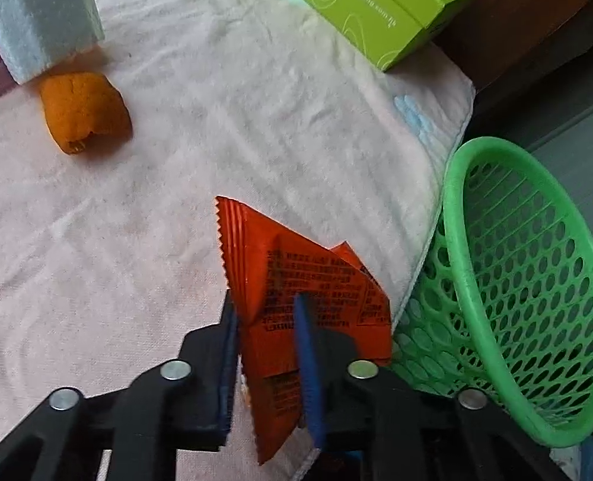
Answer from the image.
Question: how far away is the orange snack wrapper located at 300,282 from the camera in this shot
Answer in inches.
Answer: 4.9 in

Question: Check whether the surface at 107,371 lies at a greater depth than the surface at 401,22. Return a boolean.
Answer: false

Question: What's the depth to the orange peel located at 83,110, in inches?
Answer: 5.1 in

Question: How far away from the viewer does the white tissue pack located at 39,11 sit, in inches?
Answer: 4.4 in

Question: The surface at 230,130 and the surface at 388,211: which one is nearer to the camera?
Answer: the surface at 230,130

